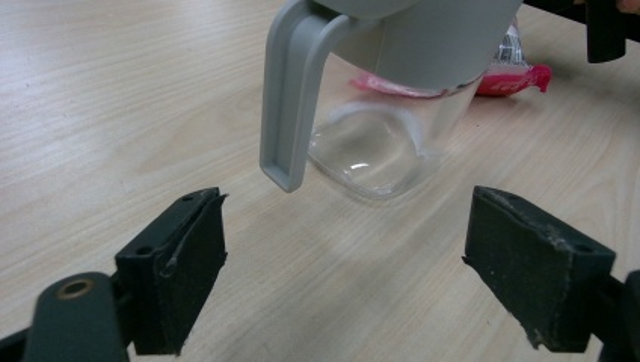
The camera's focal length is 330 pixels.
Q1. So how much further back is the jar at (378,144) than the grey lid at (292,98), then? Reply in plain English.
A1. By about 90 mm.

Q2. In terms of depth, which comes first from the camera: the spot at pixel (366,273) or the spot at pixel (310,98)? Reply in plain English.
A2. That would be the spot at pixel (310,98).

Q3. What is the direct line distance between the grey lid at (292,98) and the spot at pixel (310,98)? Reply in plain English.
A3. Roughly 8 mm in a straight line.

Q4. Give me the range from the camera to the spot at pixel (402,29). Reply in plain English.
A4. I'd estimate 108 mm.

Q5. Range to the spot at pixel (372,20)? Reply in plain English.
A5. I'd say 105 mm.

